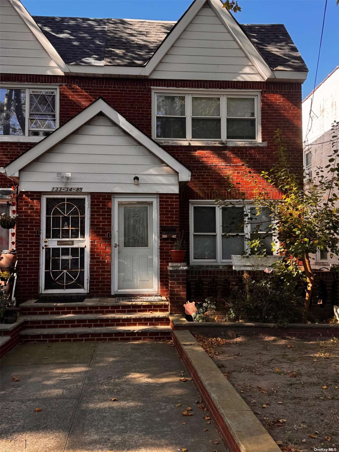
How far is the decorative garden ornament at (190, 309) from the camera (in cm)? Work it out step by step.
Endpoints: (192, 301), (192, 315)
True span ≈ 27.8 cm
Span in the image = 315 - 301 = 14 px
Focal length ≈ 370 px
Distance = focal length · true span / span in the image = 370 · 27.8 / 14 = 734.7 cm
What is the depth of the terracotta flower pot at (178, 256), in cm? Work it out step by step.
Endpoints: (169, 252), (185, 252)
True span ≈ 32.4 cm
Span in the image = 185 - 169 = 16 px
Distance = focal length · true span / span in the image = 370 · 32.4 / 16 = 749.2 cm
